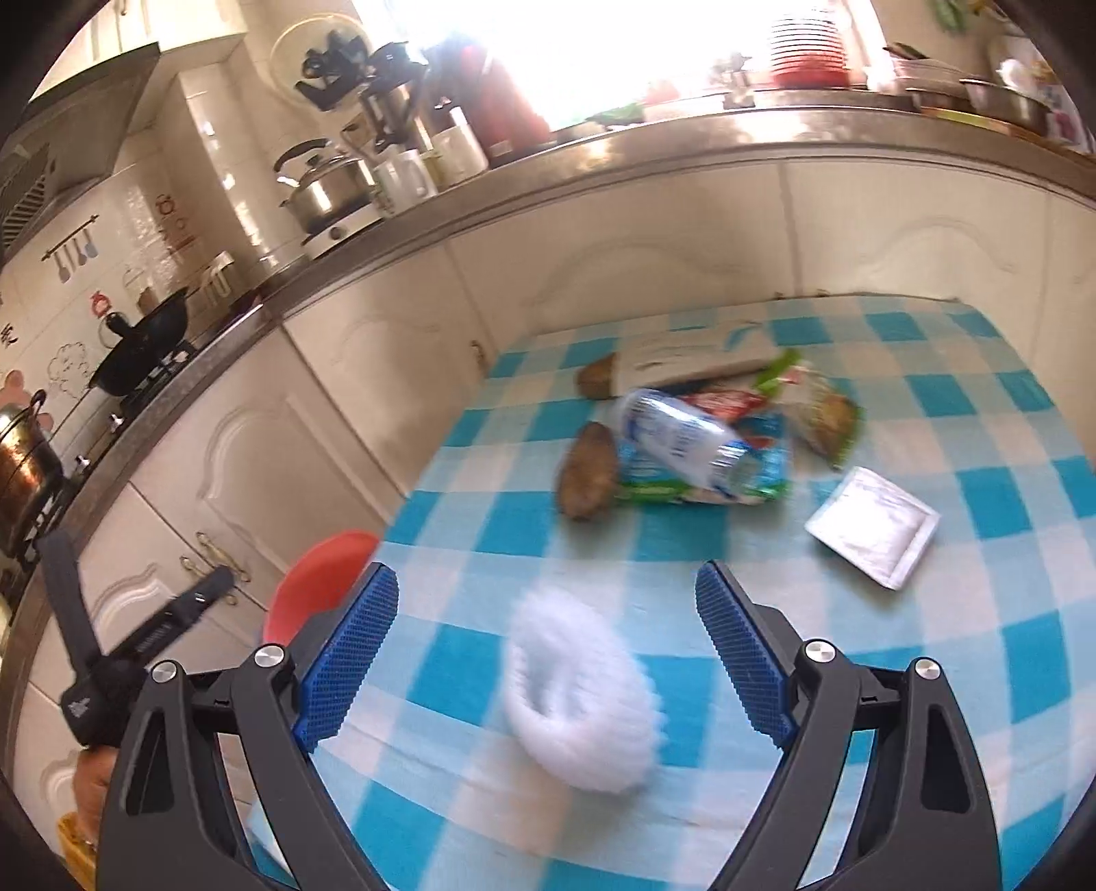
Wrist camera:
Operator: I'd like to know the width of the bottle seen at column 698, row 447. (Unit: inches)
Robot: approx. 1.5 inches
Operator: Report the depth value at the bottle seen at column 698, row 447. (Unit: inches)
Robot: approx. 8.5 inches
